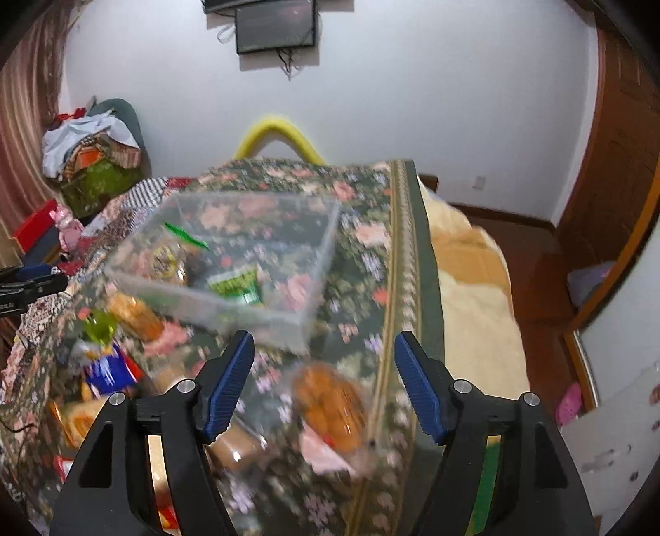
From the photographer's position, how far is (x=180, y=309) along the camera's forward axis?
0.729 ft

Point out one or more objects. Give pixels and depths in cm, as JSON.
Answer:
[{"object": "orange-brown snack bag", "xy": [330, 402], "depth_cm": 15.0}]

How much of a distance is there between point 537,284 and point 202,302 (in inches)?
63.67

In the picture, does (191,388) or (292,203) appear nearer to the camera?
(191,388)

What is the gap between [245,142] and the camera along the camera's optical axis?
121.7cm

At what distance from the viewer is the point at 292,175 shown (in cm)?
60.3

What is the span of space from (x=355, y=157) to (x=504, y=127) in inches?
37.49

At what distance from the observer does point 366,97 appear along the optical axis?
41.34 inches

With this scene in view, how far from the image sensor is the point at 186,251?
0.276 m

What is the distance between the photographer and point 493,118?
1.009 meters

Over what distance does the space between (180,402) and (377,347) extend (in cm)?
19.3

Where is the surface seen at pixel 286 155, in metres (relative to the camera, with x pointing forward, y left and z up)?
(1.298, 0.204, 0.656)

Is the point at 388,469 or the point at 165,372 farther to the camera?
the point at 165,372

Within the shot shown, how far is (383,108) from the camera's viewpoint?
108.5cm

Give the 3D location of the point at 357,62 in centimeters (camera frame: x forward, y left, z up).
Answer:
(91.5, -17.0, 102.6)

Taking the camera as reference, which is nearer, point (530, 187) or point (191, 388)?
point (191, 388)

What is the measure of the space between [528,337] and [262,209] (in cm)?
124.3

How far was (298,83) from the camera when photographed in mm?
1009
